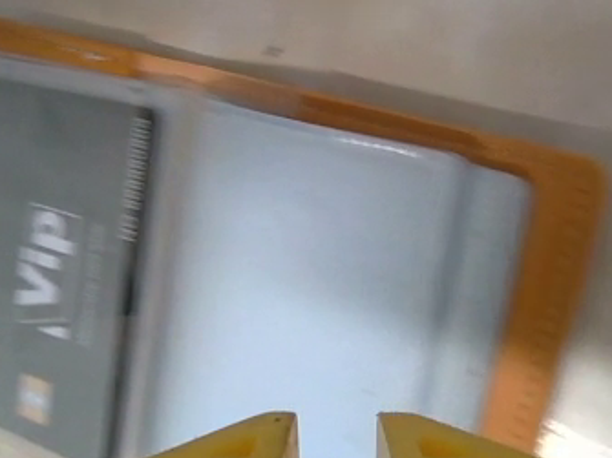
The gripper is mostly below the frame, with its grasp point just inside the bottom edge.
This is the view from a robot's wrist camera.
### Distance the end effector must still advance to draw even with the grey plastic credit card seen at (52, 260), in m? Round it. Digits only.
0.07

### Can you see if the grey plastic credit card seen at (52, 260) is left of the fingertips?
yes

